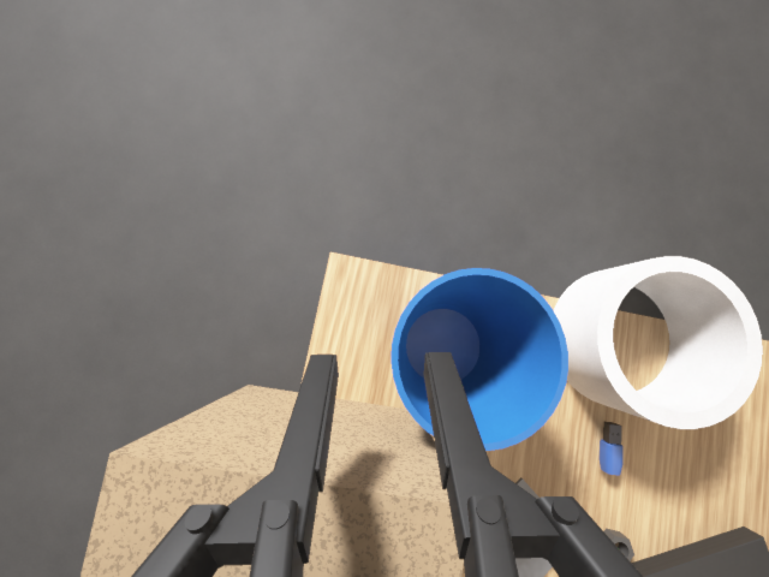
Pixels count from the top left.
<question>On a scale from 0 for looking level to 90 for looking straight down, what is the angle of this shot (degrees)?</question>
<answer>83</answer>
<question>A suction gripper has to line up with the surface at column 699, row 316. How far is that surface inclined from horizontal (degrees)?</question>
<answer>90</answer>
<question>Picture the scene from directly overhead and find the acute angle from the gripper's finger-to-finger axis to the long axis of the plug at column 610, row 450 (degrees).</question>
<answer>83</answer>
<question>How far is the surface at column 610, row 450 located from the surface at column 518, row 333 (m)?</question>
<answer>0.112</answer>
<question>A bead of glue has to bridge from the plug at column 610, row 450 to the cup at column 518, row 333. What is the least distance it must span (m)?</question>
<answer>0.087</answer>
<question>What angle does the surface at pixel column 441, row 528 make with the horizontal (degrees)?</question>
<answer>0</answer>
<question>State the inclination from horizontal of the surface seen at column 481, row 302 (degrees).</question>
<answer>81</answer>
